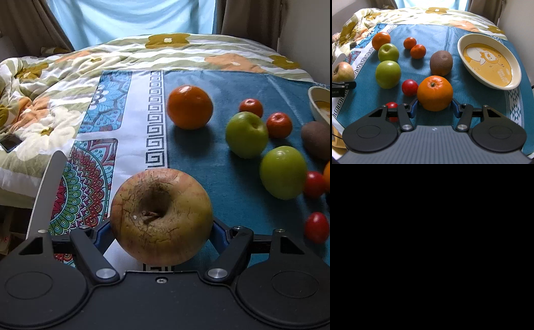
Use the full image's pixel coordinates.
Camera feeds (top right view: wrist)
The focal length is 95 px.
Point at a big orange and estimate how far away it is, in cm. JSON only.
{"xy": [435, 92], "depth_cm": 12.0}
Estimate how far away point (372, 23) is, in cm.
77.7
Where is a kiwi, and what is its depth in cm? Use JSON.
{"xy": [441, 63], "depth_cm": 18.3}
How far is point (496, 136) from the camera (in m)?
0.040
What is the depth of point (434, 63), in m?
0.190
